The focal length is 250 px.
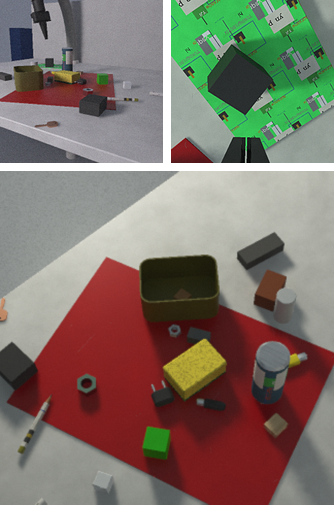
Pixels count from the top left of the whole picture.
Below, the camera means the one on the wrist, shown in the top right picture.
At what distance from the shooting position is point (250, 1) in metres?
0.272

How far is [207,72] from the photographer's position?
0.289 meters

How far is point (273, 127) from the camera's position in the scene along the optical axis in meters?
0.329

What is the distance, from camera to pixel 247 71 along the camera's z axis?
0.247m

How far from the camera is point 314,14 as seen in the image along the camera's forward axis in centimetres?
29.9

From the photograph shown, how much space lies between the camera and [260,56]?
294 mm

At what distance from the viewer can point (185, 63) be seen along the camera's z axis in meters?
0.281

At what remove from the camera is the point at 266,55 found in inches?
11.62

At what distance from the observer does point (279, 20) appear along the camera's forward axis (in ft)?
0.933
